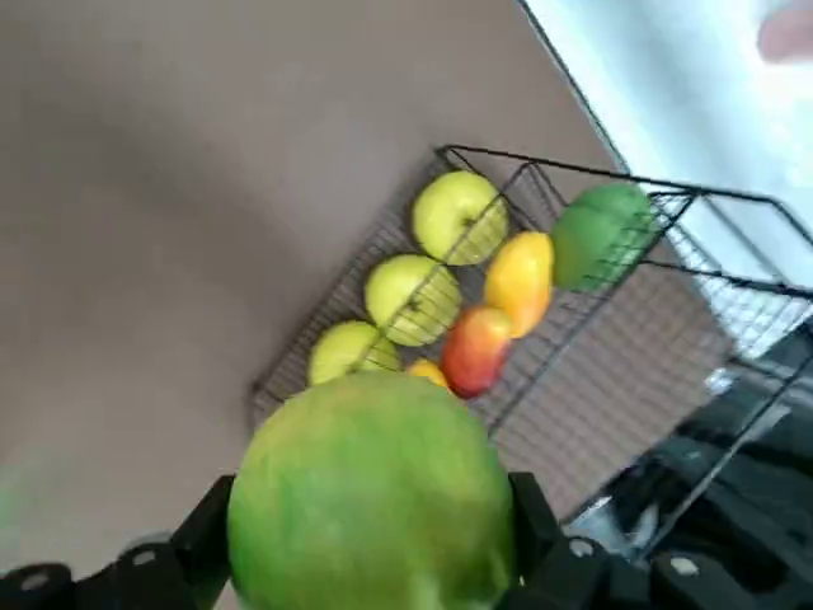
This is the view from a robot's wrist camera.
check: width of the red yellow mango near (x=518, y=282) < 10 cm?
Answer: Yes
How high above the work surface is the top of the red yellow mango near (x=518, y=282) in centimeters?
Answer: 21.7
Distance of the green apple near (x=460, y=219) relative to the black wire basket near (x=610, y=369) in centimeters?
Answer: 36.6
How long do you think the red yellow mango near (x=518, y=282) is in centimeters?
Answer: 10.2
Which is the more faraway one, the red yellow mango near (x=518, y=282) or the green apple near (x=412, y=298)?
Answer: green apple
